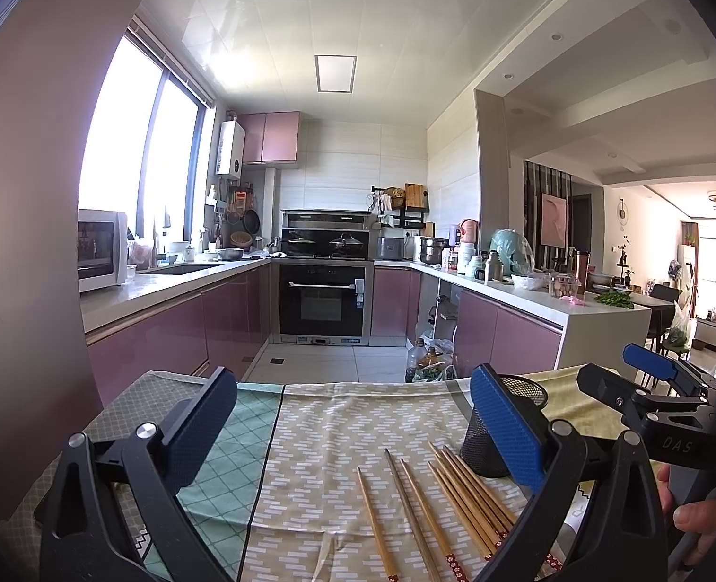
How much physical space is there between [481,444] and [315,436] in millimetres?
200

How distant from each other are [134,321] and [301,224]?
2326 millimetres

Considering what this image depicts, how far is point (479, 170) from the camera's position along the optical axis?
5.889 feet

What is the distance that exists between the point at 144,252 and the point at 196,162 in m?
1.228

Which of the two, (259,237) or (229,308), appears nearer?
(229,308)

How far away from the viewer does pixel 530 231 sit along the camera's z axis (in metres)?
3.214

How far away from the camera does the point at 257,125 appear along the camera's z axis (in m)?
2.450

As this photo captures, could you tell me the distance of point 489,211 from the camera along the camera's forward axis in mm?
1843

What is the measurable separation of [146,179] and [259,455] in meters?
1.915

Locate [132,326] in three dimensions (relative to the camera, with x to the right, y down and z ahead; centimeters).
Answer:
(-60.8, 9.9, 60.9)

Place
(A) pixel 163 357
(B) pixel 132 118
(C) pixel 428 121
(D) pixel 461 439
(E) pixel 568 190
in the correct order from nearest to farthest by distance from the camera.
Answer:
(D) pixel 461 439, (A) pixel 163 357, (B) pixel 132 118, (C) pixel 428 121, (E) pixel 568 190

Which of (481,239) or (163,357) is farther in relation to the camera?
(481,239)

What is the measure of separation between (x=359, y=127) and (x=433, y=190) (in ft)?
3.477

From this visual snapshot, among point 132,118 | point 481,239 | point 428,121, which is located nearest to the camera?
point 132,118

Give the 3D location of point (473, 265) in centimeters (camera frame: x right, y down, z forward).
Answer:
(65.8, -14.2, 156.5)

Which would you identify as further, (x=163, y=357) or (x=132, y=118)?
(x=132, y=118)

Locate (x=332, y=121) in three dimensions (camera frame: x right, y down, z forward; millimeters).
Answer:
(-267, -1821, 2761)

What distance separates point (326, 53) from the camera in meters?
1.502

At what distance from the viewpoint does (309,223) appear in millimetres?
2827

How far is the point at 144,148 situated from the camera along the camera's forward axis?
4.267ft

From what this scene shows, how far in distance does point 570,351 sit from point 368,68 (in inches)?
85.11

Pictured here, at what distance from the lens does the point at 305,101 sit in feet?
7.393

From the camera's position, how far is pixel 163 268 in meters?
1.371
